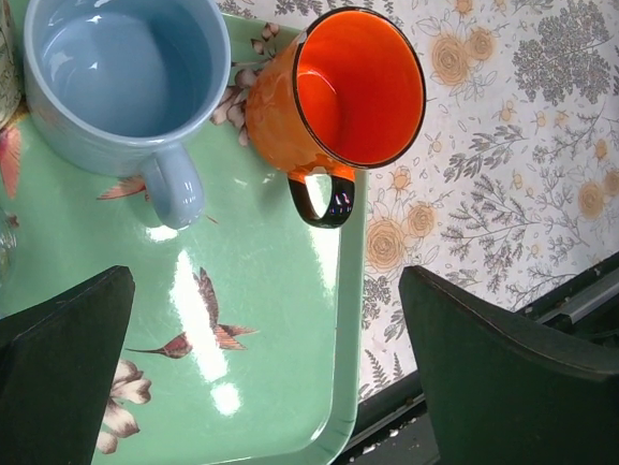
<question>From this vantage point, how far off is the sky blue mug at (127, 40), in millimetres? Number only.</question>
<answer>280</answer>
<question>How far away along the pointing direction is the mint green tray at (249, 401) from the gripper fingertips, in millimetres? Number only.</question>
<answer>22</answer>
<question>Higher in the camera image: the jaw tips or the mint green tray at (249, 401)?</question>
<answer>The jaw tips.</answer>
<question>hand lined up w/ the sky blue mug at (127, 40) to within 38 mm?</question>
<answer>No.</answer>
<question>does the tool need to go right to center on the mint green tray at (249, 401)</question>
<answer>No.</answer>
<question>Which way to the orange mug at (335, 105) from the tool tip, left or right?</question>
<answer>right</answer>
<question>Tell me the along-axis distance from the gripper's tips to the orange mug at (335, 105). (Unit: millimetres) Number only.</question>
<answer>195</answer>
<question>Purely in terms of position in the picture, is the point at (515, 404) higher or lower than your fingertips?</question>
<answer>Lower.</answer>
